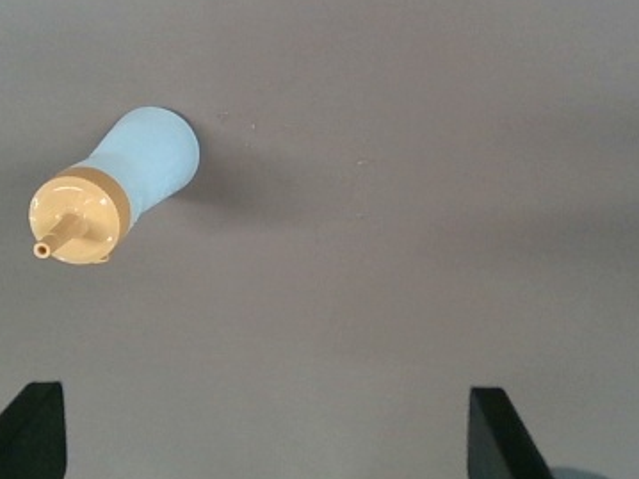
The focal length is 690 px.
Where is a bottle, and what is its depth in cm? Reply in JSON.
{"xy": [145, 161], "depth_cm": 45.0}
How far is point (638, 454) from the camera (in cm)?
57.9
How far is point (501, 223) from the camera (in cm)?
53.5
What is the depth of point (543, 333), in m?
0.56
